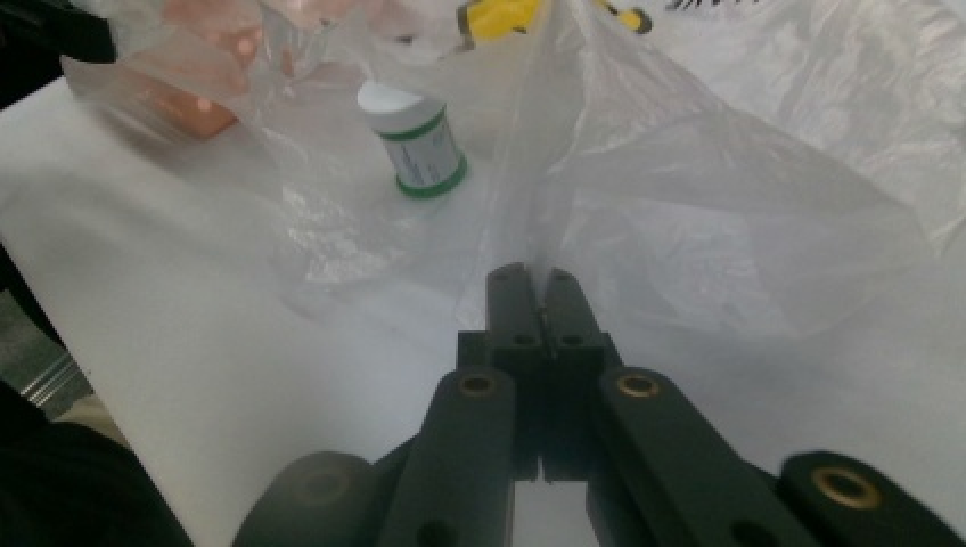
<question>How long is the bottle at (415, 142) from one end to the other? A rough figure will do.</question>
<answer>5 centimeters.</answer>
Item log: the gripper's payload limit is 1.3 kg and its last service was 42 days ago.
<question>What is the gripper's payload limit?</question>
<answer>The gripper's payload limit is 1.3 kg.</answer>
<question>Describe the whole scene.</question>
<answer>A dark gripper reaches over a white table, with its jaws closed at a crumpled clear plastic bag. A small white container with green bands stands on the table among the plastic, and orange-pink and yellow items are partly visible toward the top. The table's edge and some dark shapes can be seen on the left.</answer>
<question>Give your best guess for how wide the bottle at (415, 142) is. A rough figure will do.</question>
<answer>3 centimeters.</answer>
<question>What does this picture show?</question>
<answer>A dark two-fingered gripper is at a clear plastic bag on a white table, near a small white and green container.</answer>
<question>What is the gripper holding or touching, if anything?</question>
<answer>A clear plastic bag, it seems</answer>
